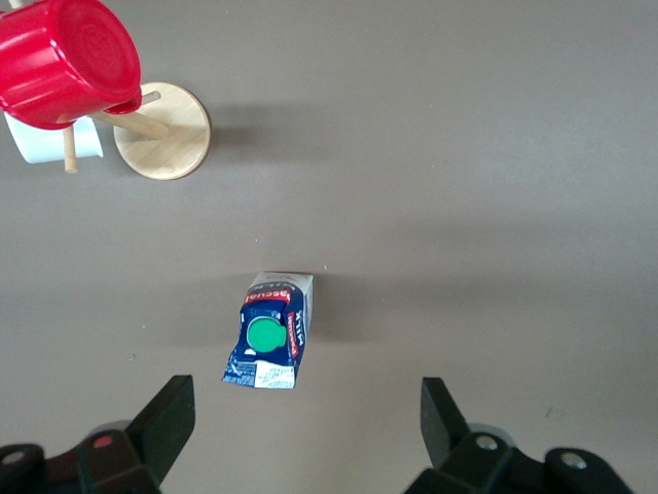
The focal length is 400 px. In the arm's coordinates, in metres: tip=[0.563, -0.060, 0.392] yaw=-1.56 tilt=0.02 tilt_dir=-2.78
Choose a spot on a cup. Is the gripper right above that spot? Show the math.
Cup: pixel (39, 146)
Spot straight below the gripper: (323, 265)
Error right in the picture: about -0.259 m
Error up in the picture: about 0.142 m
Picture right, in the arm's axes = (cos(yaw), sin(yaw)) = (cos(-1.56), sin(-1.56)) = (0.011, -1.000)
Picture up, in the arm's axes = (-sin(yaw), cos(yaw)) = (1.000, 0.011)
Move = error right * picture right + error up * picture up = -0.259 * (0.011, -1.000) + 0.142 * (1.000, 0.011) = (0.139, 0.261) m
New position = tip + move = (0.563, -0.060) + (0.139, 0.261) = (0.702, 0.201) m
Distance to move = sqrt(0.139^2 + 0.261^2) = 0.296 m
Lined up (within 0.02 m)? 0.296 >= 0.02, so no
